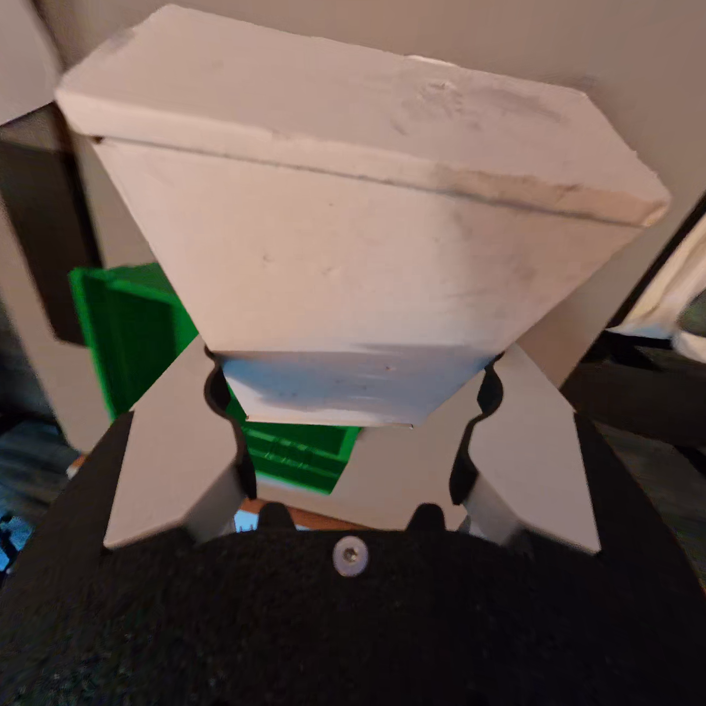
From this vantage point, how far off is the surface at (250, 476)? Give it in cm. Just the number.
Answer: 7.6
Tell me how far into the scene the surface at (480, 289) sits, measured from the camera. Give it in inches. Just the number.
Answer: 3.0
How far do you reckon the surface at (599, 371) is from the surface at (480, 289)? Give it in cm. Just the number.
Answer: 41.5
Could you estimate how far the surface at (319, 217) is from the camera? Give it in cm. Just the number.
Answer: 6.1
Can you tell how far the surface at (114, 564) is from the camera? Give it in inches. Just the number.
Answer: 2.1
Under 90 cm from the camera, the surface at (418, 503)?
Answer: yes
